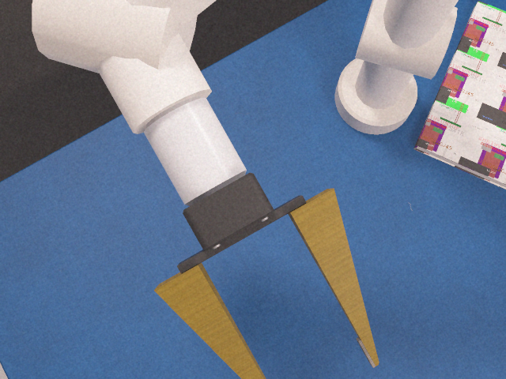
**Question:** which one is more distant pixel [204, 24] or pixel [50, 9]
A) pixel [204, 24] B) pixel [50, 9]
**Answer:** A

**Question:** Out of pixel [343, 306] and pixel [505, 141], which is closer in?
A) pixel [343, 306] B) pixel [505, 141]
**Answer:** A

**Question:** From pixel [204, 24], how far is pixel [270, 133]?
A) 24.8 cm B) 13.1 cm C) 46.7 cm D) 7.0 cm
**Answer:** C

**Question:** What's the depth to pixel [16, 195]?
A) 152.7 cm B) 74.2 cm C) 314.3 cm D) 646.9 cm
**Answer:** B

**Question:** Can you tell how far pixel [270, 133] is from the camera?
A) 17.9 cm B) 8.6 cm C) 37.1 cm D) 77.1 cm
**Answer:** D

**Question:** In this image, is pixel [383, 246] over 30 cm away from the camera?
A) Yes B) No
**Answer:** A

